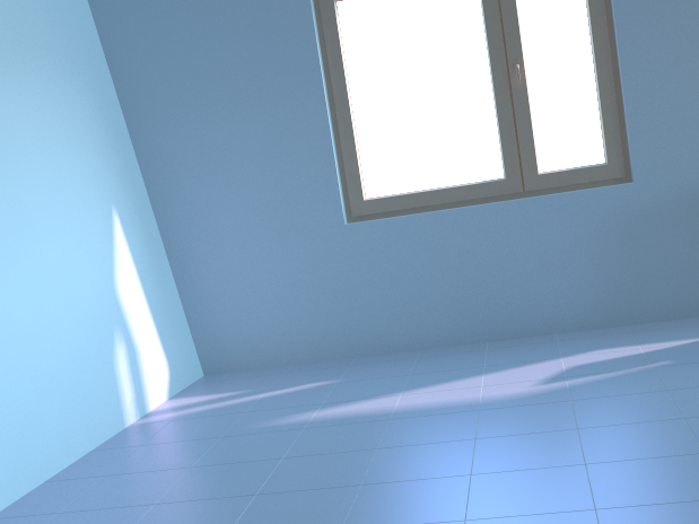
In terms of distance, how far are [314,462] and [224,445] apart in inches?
22.1

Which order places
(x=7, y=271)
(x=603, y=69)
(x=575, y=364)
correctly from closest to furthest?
1. (x=7, y=271)
2. (x=575, y=364)
3. (x=603, y=69)

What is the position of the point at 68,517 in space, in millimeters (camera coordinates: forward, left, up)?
(3323, 943, -858)

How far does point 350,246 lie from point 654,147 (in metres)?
1.60

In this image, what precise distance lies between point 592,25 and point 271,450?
2.71 metres

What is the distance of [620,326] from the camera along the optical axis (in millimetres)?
5100

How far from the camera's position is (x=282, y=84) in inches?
206

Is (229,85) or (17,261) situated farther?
(229,85)

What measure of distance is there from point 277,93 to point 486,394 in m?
2.05

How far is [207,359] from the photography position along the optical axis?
5.49 m

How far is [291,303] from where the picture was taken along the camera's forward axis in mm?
5373

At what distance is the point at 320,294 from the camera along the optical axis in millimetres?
5343

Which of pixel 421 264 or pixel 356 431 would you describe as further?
pixel 421 264

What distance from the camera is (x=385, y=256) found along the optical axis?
207 inches

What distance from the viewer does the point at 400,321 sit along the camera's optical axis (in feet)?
17.4

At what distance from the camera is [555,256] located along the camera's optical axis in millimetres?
5124

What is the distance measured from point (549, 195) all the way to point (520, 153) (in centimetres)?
27

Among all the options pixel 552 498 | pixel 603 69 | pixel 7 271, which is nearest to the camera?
pixel 552 498

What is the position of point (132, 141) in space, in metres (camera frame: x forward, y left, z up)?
(5.41, 1.17, 0.65)

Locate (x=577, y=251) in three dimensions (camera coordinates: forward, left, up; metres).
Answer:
(5.10, -1.16, 0.05)

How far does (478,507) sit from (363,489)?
1.47ft

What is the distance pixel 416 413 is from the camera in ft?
13.1

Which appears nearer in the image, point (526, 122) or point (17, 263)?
point (17, 263)
